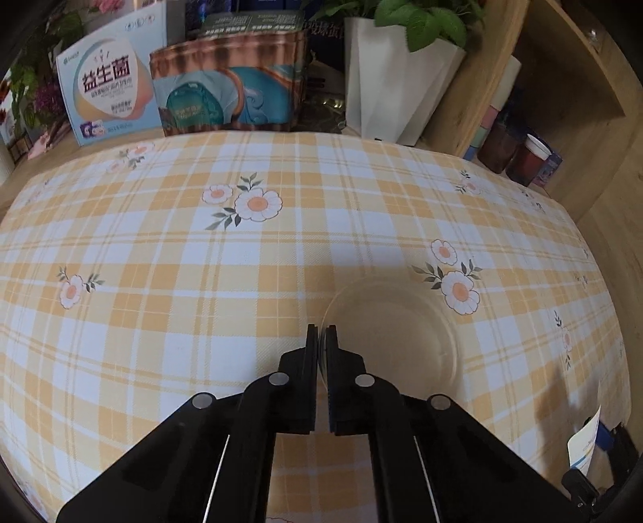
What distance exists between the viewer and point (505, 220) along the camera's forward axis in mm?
242

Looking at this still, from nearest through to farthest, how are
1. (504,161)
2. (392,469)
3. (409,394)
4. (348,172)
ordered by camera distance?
1. (392,469)
2. (409,394)
3. (348,172)
4. (504,161)

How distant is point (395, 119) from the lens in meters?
0.285

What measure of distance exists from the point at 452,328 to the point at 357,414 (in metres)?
0.116

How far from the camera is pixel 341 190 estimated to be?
211 mm

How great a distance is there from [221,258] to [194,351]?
64 mm

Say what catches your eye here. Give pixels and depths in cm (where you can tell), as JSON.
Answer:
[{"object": "foil pack", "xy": [229, 88], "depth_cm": 22.1}, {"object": "checked tablecloth", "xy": [200, 281], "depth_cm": 14.5}, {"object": "clear shallow plastic dish", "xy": [392, 342]}, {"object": "white plant pot", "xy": [385, 81], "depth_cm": 23.7}]

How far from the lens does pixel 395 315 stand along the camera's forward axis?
144 mm

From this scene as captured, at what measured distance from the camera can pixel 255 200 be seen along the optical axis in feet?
0.623

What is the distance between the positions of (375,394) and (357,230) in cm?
13.9

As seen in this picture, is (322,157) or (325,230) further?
(322,157)

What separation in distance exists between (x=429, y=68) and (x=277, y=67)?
182 millimetres

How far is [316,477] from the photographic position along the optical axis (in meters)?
0.093

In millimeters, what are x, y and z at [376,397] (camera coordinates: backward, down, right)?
(-64, 38, 17)

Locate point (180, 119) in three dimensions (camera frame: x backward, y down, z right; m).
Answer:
(-0.246, -0.196, -0.184)

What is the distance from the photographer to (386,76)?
230mm

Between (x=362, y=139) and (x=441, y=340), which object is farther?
(x=362, y=139)

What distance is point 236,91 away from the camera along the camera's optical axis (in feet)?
0.741
